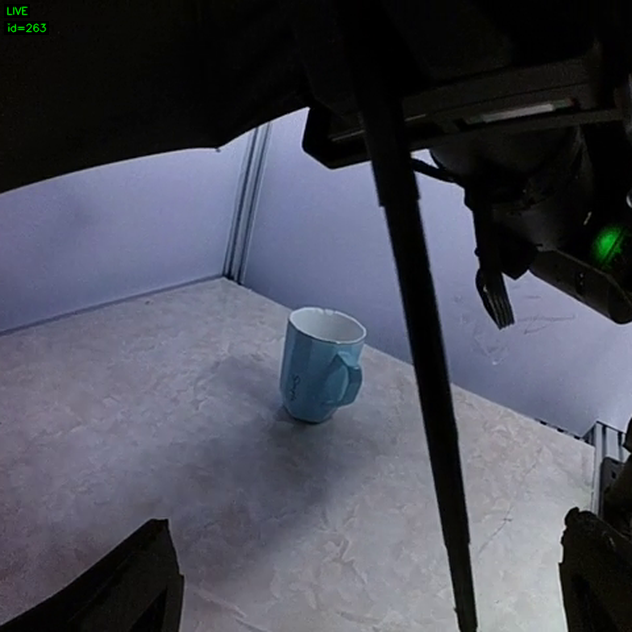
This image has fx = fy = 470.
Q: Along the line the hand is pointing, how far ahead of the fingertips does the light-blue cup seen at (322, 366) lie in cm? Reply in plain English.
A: Close to 33.5cm.
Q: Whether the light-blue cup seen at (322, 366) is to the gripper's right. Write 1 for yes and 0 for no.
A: 0
